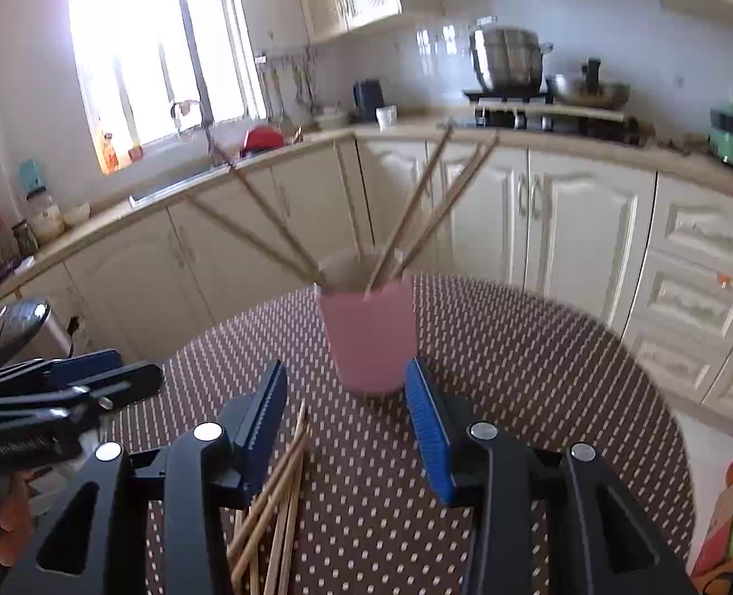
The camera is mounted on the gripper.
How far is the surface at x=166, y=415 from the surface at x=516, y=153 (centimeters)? 107.3cm.
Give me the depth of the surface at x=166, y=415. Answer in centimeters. 31.4cm.
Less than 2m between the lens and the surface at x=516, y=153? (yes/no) Yes.
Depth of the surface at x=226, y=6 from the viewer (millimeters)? 1307mm.
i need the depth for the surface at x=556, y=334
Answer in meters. 0.325m.
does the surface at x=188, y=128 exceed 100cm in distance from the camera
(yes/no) Yes.
